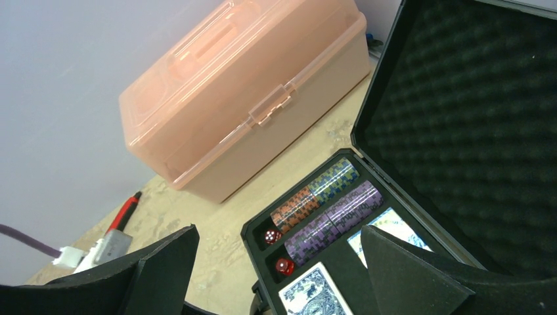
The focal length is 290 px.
From where the camera stands, is pixel [62, 156] or pixel [155, 136] closer?
=> Pixel [155, 136]
Q: distance between pixel [155, 136] and pixel [273, 63]? Roughly is fine.
=> ~8 inches
How much is the distance from pixel [62, 156] to pixel [453, 245]? Roughly is fine.
=> ~28 inches
